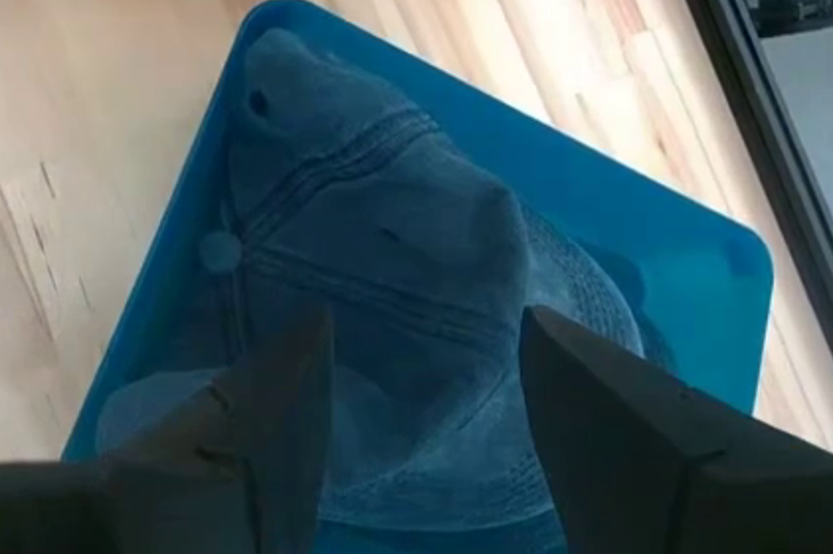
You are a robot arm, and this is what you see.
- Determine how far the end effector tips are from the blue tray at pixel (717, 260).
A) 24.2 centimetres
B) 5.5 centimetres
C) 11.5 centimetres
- A
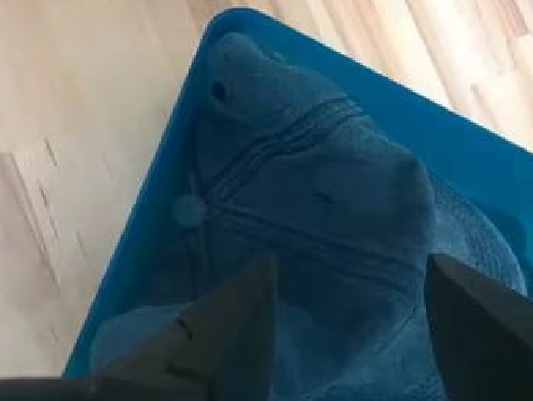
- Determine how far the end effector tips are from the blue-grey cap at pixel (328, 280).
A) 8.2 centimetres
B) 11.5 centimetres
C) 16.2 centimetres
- B
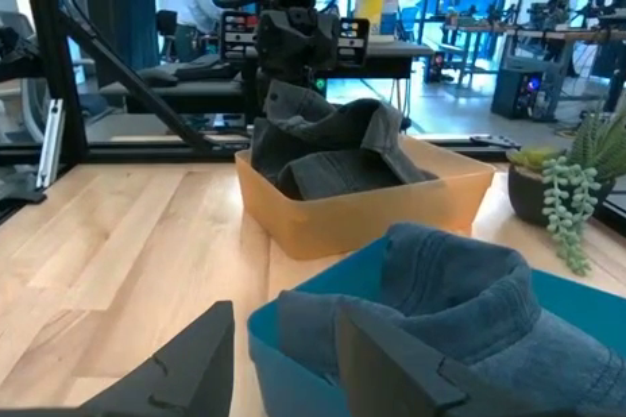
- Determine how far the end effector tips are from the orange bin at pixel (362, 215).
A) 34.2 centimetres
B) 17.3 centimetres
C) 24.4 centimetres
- A
